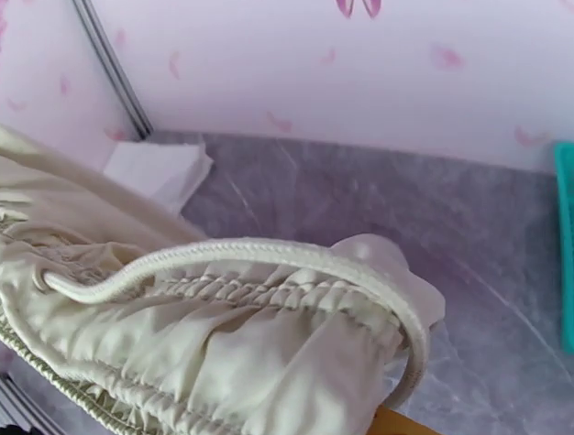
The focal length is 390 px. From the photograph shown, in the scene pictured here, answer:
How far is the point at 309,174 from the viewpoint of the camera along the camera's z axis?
70.9 centimetres

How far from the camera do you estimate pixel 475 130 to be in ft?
1.953

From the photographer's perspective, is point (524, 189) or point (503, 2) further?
point (524, 189)

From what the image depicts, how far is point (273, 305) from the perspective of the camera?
79mm

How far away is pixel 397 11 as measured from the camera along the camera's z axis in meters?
0.492

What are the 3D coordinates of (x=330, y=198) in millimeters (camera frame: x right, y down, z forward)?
(74, -33, 663)

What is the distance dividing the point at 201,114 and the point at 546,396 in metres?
0.849

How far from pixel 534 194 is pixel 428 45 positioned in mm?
311

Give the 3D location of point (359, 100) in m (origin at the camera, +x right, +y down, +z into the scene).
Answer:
(0.126, -0.207, 0.653)

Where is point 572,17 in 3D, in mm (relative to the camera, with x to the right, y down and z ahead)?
(387, -280, 361)

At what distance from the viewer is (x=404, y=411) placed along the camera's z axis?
0.418 m

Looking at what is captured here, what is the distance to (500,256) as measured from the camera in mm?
514

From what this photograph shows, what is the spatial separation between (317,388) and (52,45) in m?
0.871

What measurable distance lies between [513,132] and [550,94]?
104mm

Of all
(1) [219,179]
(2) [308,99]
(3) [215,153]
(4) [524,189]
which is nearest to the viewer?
(4) [524,189]

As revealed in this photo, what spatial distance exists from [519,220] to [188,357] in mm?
613

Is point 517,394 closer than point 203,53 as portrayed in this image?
Yes

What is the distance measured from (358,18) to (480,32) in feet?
0.614

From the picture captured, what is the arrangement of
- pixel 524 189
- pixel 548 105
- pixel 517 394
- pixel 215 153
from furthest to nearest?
pixel 215 153 → pixel 524 189 → pixel 548 105 → pixel 517 394

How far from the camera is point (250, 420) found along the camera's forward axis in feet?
0.201

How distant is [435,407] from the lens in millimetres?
412

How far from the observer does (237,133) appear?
2.770 ft
